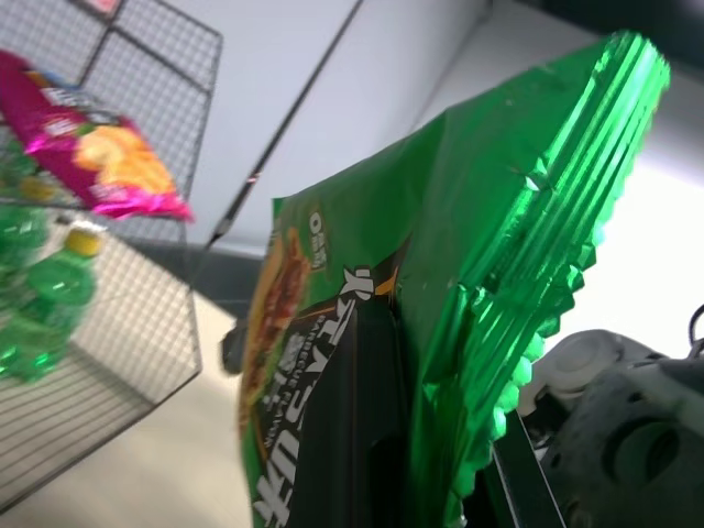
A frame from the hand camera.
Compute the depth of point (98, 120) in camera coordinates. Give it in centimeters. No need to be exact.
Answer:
38 centimeters
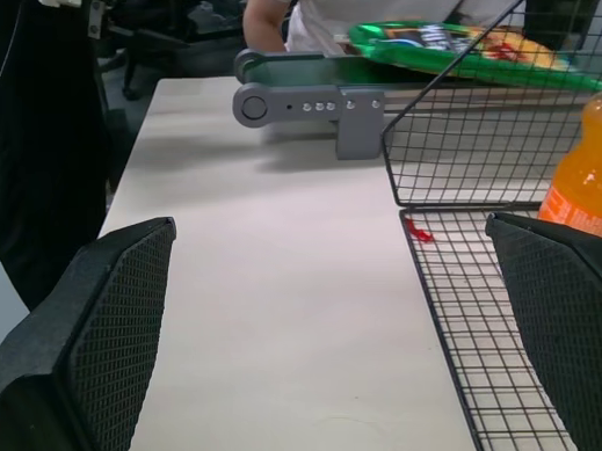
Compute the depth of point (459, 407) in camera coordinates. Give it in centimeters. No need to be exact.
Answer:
25 centimeters
